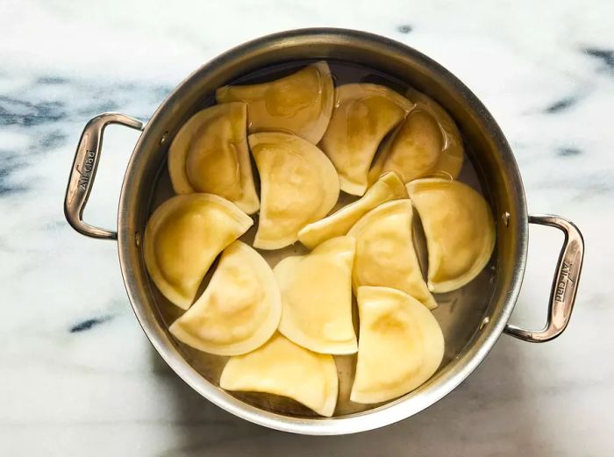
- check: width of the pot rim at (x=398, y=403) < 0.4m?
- Yes.
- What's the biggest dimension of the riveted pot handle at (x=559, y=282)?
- 0.083m.
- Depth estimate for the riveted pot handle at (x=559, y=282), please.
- 0.687m.
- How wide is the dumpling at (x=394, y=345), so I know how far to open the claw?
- 0.081m.
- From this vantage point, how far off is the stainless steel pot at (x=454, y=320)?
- 0.764m.
